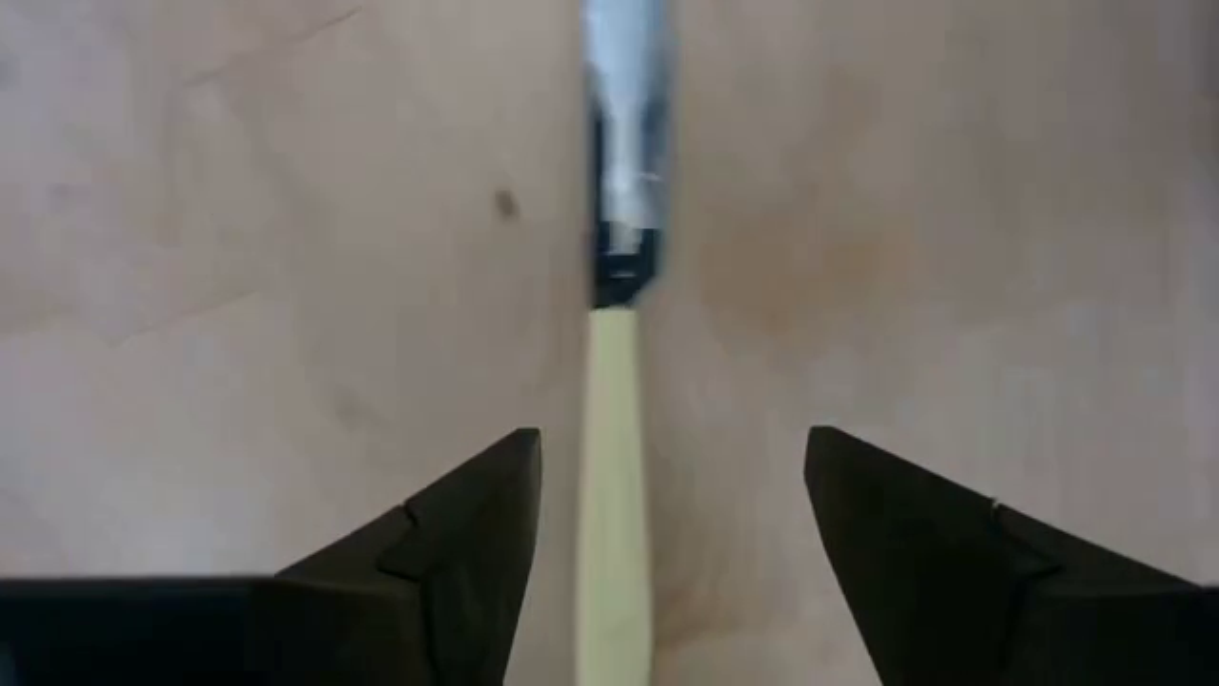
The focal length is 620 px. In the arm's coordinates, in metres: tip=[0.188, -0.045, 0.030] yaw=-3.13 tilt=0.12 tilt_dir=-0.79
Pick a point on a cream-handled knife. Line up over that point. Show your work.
Cream-handled knife: at (614, 458)
Spot straight below the gripper: (670, 382)
Gap right in the picture ≈ -0.014 m
Gap up in the picture ≈ -0.020 m
Picture right, in the arm's axes = (cos(yaw), sin(yaw)) = (cos(-3.13), sin(-3.13)) = (-1.000, -0.012)
Picture up, in the arm's axes = (-sin(yaw), cos(yaw)) = (0.012, -1.000)
Move = gap right × picture right + gap up × picture up = -0.014 × (-1.000, -0.012) + (-0.020) × (0.012, -1.000) = (0.014, 0.020) m
Target = tip + move = (0.188, -0.045) + (0.014, 0.020) = (0.202, -0.025) m
Distance to move = √(0.014² + 0.020²) = 0.024 m
Already lined up (within 0.02 m)? 0.024 ≥ 0.02, so no
